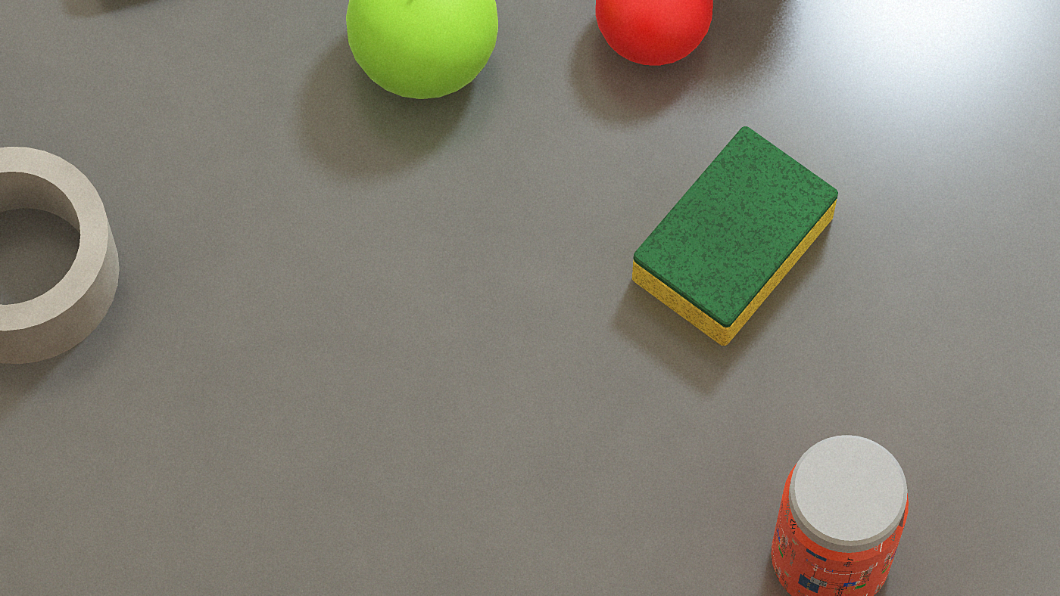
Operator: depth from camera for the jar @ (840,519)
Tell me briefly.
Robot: That's 158cm.
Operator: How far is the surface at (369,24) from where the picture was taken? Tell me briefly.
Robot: Close to 173cm.
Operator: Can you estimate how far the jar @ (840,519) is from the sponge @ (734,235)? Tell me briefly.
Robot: 20cm or so.
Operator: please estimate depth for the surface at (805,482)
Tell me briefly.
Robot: 158cm or so.
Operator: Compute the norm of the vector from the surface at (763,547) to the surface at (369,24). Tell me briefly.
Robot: roughly 35cm
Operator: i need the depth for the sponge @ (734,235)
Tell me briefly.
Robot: Maybe 172cm.
